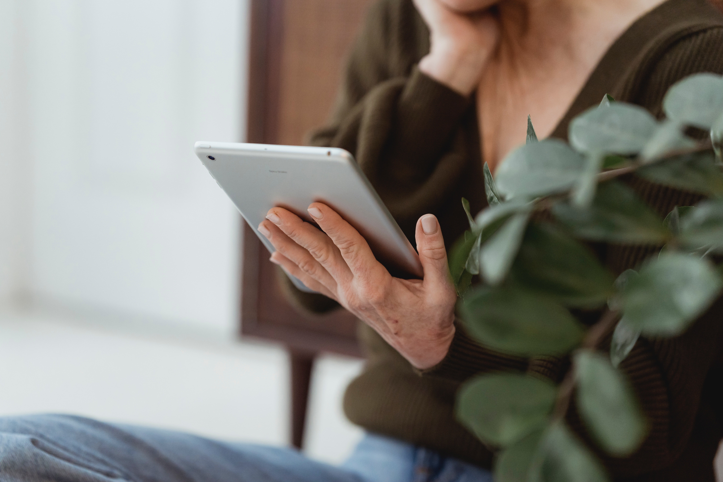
Tell me how far into the scene the white tablet sits, measured from the camera. Measure in cm.
71.2cm
From the camera, how far is the point at (647, 352) (cm)?
84.6cm
Am I right that the point at (626, 39) is closer to the camera than the point at (650, 366), or not?
no
